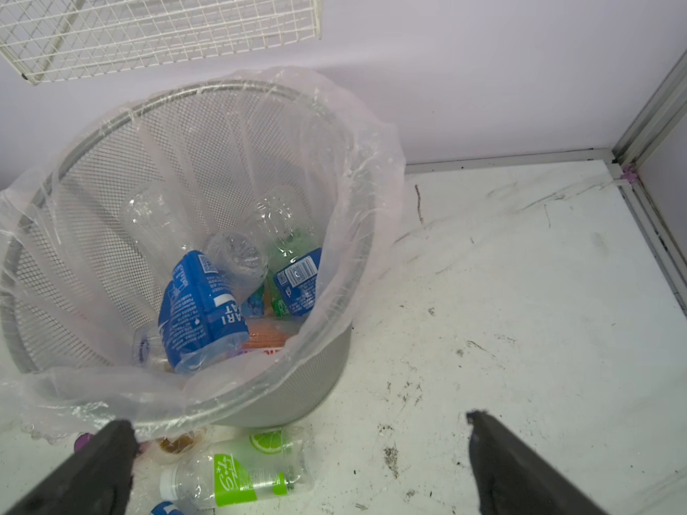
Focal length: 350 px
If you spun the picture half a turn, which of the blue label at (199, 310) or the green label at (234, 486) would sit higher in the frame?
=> the green label
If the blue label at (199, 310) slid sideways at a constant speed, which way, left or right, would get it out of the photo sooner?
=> left
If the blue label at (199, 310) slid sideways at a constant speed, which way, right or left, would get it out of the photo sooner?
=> left
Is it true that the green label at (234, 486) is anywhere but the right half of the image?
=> yes
